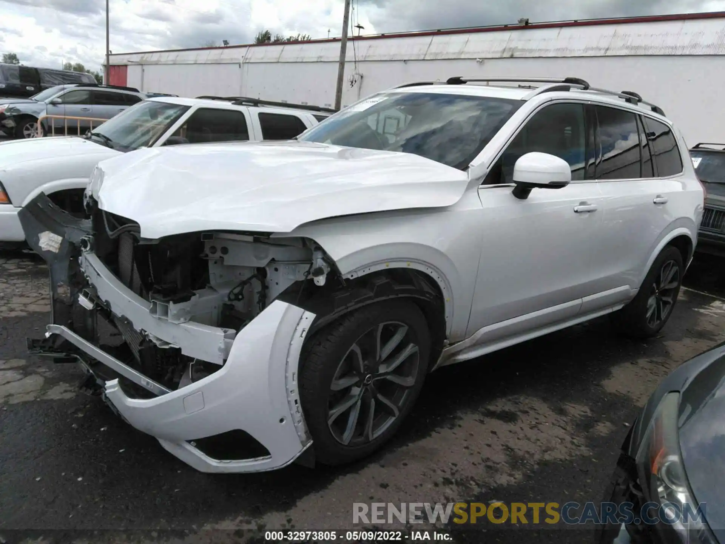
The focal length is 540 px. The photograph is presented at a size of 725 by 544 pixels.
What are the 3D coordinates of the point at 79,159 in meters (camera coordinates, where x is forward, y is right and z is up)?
(4.96, -2.58, 1.03)

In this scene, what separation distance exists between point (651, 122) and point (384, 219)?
3.07 meters

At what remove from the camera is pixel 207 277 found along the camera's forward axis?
95.2 inches

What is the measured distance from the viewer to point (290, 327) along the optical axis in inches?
83.3

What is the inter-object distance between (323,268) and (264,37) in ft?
252

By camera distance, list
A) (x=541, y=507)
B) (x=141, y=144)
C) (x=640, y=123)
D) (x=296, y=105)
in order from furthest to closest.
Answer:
(x=296, y=105)
(x=141, y=144)
(x=640, y=123)
(x=541, y=507)

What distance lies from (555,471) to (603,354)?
1971mm

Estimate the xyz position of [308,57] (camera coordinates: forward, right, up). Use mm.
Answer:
(25188, -2510, 9907)

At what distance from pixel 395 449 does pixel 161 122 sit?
4557mm

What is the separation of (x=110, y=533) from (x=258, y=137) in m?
4.78

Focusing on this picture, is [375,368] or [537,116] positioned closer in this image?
[375,368]

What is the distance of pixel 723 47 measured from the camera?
12.6 meters

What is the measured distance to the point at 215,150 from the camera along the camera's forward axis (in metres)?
2.88

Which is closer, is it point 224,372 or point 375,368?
point 224,372

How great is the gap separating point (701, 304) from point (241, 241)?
6.08 metres

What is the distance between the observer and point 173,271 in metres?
2.27

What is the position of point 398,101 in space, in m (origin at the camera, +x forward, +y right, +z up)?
(3.74, 0.25, 1.18)

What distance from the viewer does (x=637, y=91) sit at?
48.1 ft

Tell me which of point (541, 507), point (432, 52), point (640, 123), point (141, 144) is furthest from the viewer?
point (432, 52)

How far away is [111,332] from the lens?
3.48 m

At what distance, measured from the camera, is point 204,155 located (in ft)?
8.92

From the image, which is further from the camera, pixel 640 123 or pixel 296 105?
pixel 296 105

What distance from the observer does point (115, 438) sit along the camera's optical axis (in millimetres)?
2701
